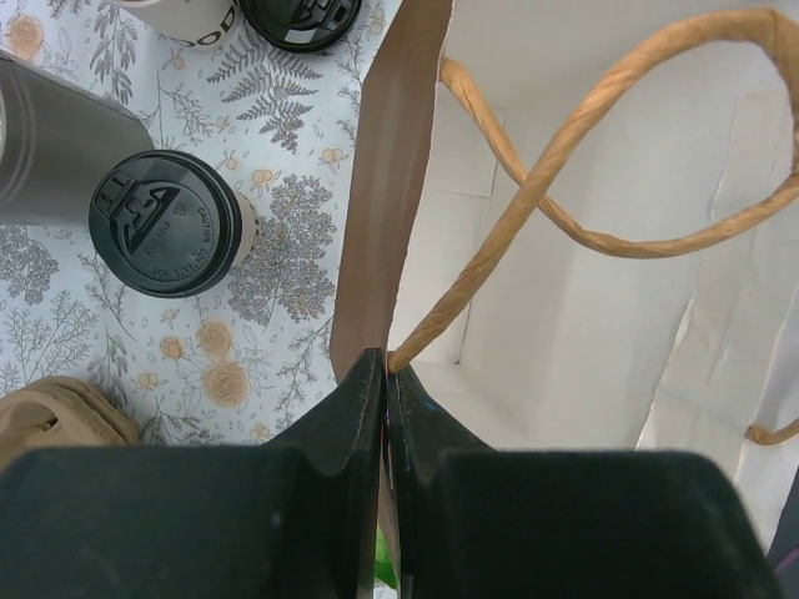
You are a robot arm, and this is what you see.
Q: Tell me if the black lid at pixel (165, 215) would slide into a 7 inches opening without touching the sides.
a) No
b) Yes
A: b
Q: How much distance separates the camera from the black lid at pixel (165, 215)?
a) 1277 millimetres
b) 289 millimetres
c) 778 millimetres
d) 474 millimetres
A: b
